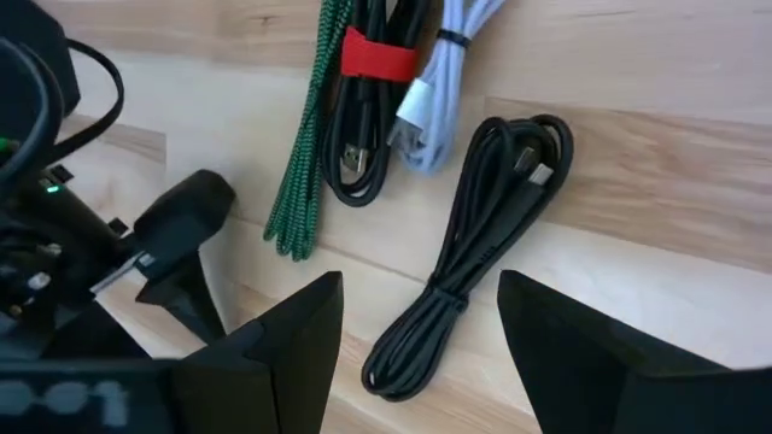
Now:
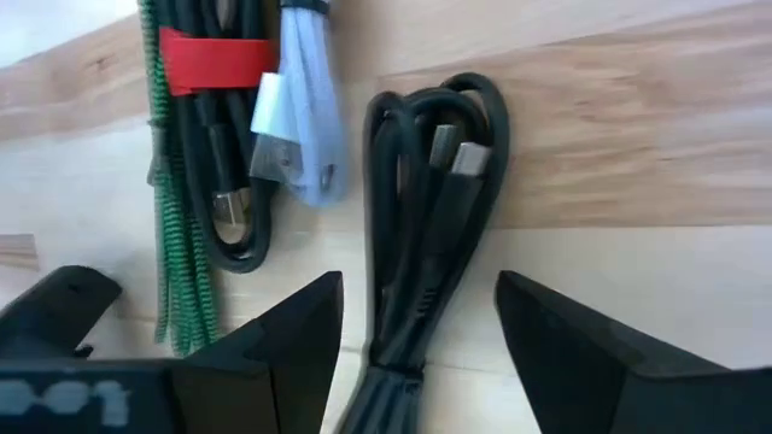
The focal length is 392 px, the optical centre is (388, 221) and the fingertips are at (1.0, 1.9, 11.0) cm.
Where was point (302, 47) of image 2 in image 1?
[447, 71]
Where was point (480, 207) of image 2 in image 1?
[538, 206]
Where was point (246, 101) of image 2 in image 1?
[390, 90]
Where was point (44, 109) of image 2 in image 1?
[205, 39]
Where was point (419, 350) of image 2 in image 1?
[471, 287]
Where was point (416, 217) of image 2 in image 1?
[496, 199]
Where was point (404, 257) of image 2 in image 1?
[483, 222]
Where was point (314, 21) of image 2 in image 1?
[459, 53]
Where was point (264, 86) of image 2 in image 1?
[413, 87]
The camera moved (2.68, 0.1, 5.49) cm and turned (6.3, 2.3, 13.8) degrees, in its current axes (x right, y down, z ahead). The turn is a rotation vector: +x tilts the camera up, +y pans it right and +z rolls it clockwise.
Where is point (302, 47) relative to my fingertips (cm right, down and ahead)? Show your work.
Match in image 1: (447, 71)
Lens distortion: small
With the camera's turn undone = (447, 71) rotated by (-6.3, -2.3, -13.8) degrees = (398, 111)
Disparity in x = 398 - 302 = 96 px
Pixels from centre = 398 - 388 = 10 px
Depth = (focal length * move right - pixels from centre * move ahead) / disparity = (392 * 2.68 - 10 * 5.49) / 96 = (1050.56 - 54.9) / 96 = 995.66 / 96 = 10.4 cm
Right of the camera = (x - centre x) * depth / focal length = (302 - 388) * 10.4 / 392 = -2.3 cm
Down from the camera = (y - centre y) * depth / focal length = (47 - 221) * 10.4 / 392 = -4.6 cm
From the fingertips = (right, down, depth) - fingertips = (-2.3, -4.6, 10.4) - (1.0, 1.9, 11.0) = (-3.3, -6.5, -0.6) cm
Would closing now pinch that exact spot? no
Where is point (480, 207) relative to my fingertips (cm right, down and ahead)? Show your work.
Match in image 1: (538, 206)
Lens distortion: small
With the camera's turn undone = (538, 206) rotated by (-6.3, -2.3, -13.8) degrees = (517, 216)
Disparity in x = 517 - 480 = 37 px
Pixels from centre = 517 - 388 = 129 px
Depth = (focal length * move right - pixels from centre * move ahead) / disparity = (392 * 2.68 - 129 * 5.49) / 37 = (1050.56 - 708.21) / 37 = 342.35 / 37 = 9.3 cm
Right of the camera = (x - centre x) * depth / focal length = (480 - 388) * 9.3 / 392 = 2.2 cm
Down from the camera = (y - centre y) * depth / focal length = (207 - 221) * 9.3 / 392 = -0.3 cm
From the fingertips = (right, down, depth) - fingertips = (2.2, -0.3, 9.3) - (1.0, 1.9, 11.0) = (1.2, -2.2, -1.7) cm
Would closing now pinch that exact spot? no
